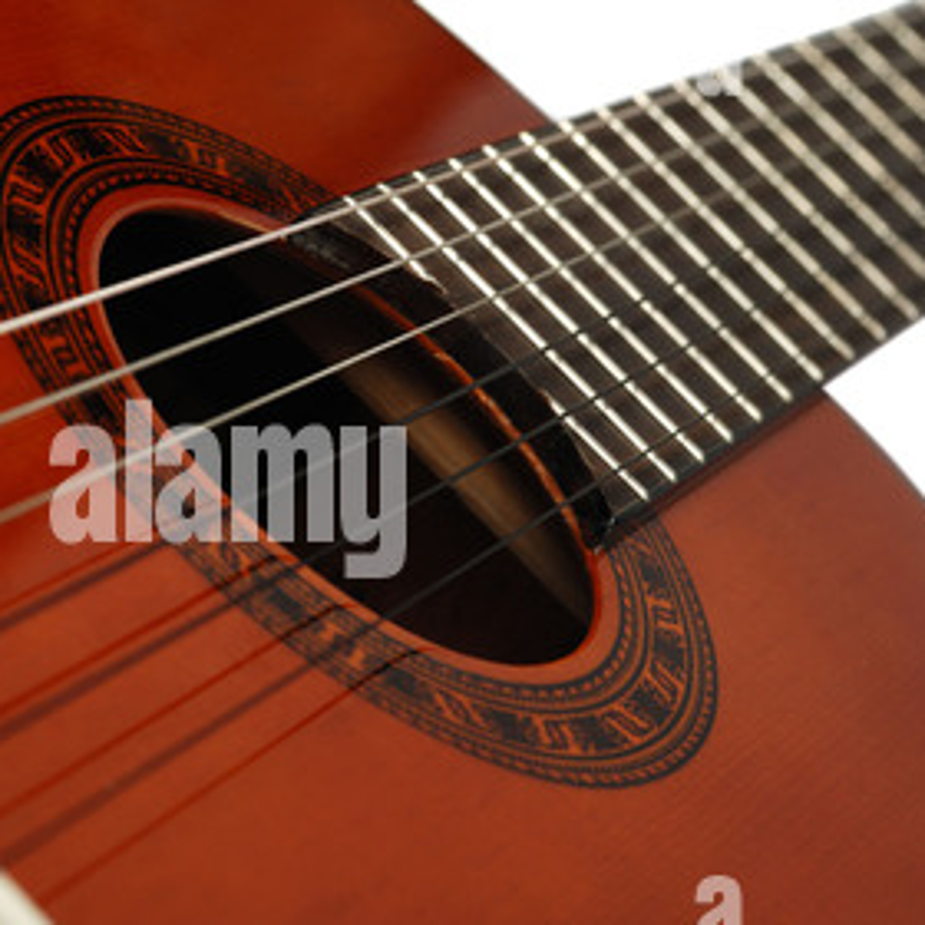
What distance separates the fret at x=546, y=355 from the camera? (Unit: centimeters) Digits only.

29.3

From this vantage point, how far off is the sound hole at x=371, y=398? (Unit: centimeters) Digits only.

30.2

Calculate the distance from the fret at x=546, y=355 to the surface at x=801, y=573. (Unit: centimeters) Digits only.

4.9

